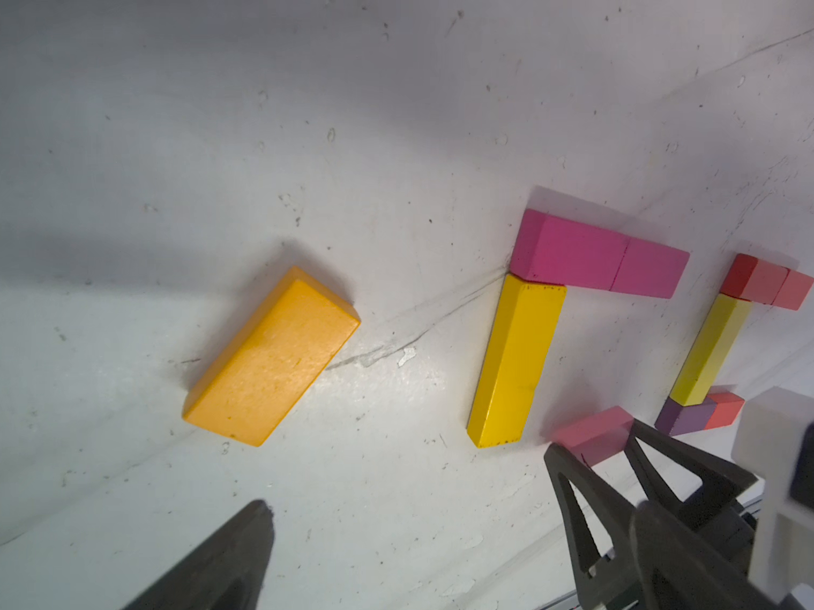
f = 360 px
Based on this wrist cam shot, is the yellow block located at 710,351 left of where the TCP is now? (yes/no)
no
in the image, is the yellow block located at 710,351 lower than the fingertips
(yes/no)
no
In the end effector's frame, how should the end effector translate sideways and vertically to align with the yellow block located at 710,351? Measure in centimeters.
right by 19.7 cm, then down by 6.1 cm
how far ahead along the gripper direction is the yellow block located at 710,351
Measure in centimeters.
17.6 cm
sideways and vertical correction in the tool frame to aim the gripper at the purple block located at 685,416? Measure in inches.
right by 7.5 in, then down by 4.6 in
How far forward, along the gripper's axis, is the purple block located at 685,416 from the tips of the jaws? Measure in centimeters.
17.1 cm
